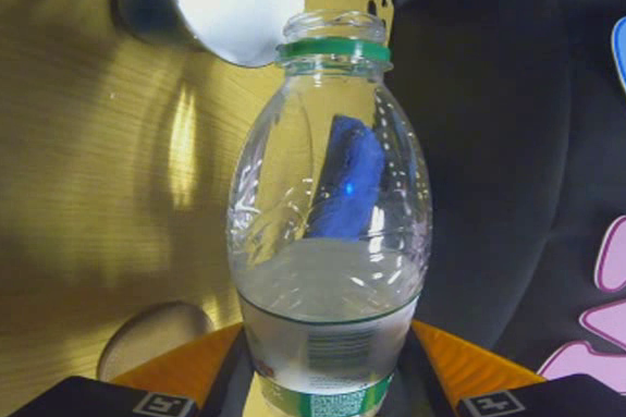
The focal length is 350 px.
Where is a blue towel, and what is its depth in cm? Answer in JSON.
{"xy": [351, 176], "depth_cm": 8.8}
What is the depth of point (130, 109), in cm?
9.4
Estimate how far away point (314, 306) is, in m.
0.094
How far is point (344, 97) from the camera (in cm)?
9.0
